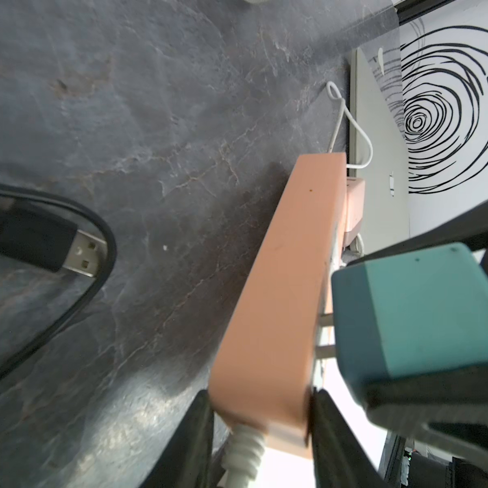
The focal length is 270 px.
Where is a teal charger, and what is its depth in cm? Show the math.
Position in the image: (424, 317)
Edge pixels: (407, 253), (437, 371)
Size in pixels = √((437 - 407)² + (371 - 253)²) = 122 px
True size ≈ 3.7 cm
Depth = focal length × true size / size in pixels = 270 × 3.7 / 122 = 8.2 cm
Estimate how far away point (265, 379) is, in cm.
8.2
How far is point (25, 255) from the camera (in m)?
0.077
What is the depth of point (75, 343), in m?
0.089
